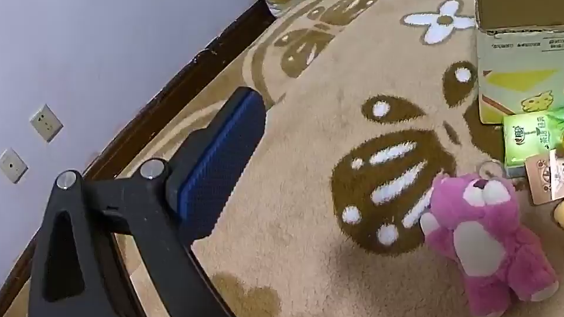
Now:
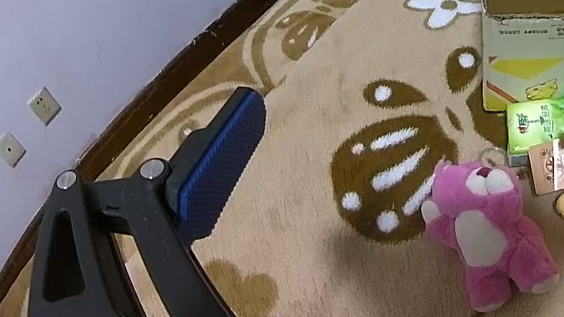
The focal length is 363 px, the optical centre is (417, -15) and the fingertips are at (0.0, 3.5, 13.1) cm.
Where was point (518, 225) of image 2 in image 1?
[516, 234]
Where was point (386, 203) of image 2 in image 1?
[386, 216]
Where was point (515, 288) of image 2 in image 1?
[515, 297]
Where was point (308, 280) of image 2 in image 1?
[311, 293]
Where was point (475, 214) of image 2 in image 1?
[473, 225]
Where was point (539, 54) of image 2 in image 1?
[534, 67]
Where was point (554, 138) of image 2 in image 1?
[550, 149]
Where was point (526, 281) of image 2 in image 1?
[525, 290]
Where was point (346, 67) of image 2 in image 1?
[344, 83]
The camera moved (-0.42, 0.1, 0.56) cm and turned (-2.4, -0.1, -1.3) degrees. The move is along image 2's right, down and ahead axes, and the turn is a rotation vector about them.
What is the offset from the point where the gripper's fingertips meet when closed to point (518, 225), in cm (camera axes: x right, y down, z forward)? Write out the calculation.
In image 1: (516, 234)
Lens distortion: too large to triangulate
Depth ≈ 18.9 cm
Right of the camera ≈ 6.5 cm
Down from the camera ≈ 15.4 cm
From the fingertips = (right, down, depth) - fingertips = (6.5, 15.4, 18.9) - (0.0, 3.5, 13.1) = (6.5, 11.9, 5.8) cm
Between the fingers? no
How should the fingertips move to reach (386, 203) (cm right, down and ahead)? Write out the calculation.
In image 1: (386, 216)
Lens distortion: too large to triangulate
Depth ≈ 25.3 cm
Right of the camera ≈ -2.4 cm
Down from the camera ≈ 17.5 cm
From the fingertips = (right, down, depth) - fingertips = (-2.4, 17.5, 25.3) - (0.0, 3.5, 13.1) = (-2.4, 14.0, 12.2) cm
Between the fingers? no
